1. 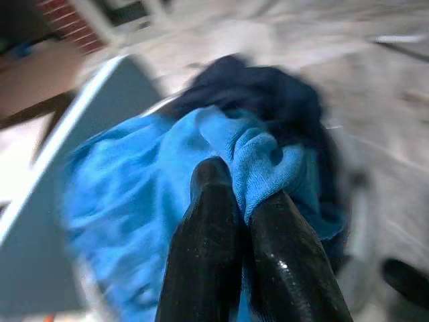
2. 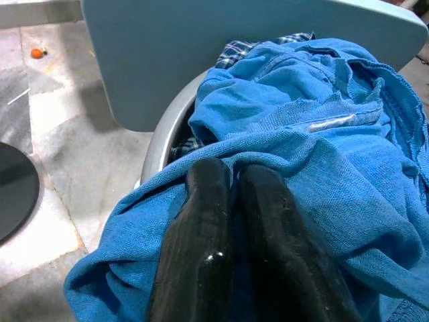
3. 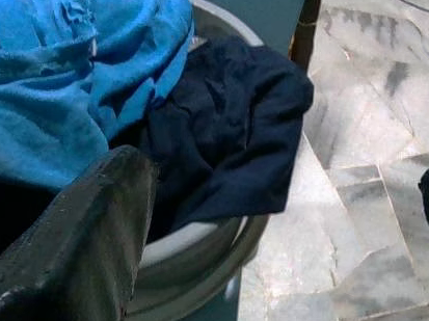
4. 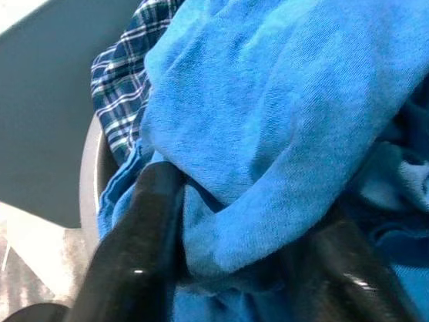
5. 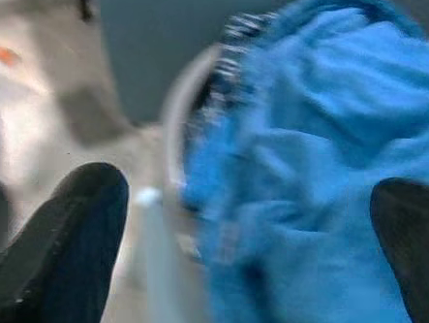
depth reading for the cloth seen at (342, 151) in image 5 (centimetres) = 20.3
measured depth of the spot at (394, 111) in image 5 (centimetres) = 19.9
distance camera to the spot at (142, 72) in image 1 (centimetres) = 43.0
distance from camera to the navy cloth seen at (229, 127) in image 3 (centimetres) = 33.6
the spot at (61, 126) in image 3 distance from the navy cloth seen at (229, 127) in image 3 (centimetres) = 12.3
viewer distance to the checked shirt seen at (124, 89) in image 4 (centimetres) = 20.6
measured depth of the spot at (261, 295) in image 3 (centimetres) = 85.1
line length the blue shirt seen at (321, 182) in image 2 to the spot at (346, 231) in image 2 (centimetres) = 2.0
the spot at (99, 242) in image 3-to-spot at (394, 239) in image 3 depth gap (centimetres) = 84.3
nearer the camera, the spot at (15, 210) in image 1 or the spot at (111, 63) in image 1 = spot at (15, 210) in image 1
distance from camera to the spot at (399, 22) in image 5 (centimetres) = 29.3
